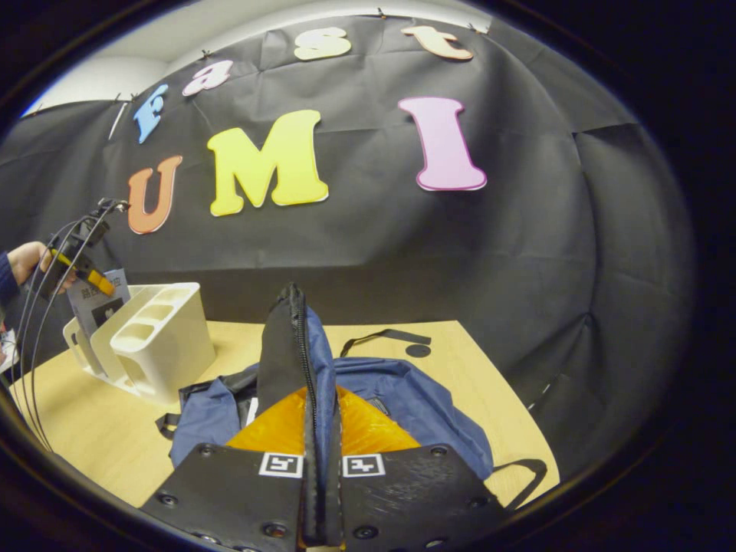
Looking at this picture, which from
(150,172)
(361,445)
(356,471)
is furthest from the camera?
(150,172)

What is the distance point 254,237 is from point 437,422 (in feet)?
2.045

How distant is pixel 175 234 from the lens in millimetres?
643

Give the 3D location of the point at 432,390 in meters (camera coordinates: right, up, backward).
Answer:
(0.097, -0.174, -0.308)

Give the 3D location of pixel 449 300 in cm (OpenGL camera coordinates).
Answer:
(21.5, -6.8, -63.4)

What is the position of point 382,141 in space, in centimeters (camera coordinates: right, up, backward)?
(5.3, 36.9, -53.3)

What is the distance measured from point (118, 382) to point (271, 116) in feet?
2.859

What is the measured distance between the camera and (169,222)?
640mm

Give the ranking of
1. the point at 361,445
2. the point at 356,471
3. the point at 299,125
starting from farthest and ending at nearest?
the point at 299,125, the point at 361,445, the point at 356,471

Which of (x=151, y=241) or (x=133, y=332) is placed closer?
(x=133, y=332)

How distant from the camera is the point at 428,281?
0.615 m

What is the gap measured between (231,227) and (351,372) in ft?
1.792

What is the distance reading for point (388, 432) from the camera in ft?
0.285

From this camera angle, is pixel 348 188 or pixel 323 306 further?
pixel 323 306

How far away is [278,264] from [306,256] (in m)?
0.079

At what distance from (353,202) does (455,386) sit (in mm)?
486

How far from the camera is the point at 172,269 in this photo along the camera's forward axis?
66.0cm

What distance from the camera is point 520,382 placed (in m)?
0.607

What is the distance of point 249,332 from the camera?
0.613 metres

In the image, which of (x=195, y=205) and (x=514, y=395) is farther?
(x=195, y=205)

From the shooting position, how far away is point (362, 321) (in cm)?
66.2

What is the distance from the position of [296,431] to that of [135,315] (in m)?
0.465

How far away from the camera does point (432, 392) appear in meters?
0.303
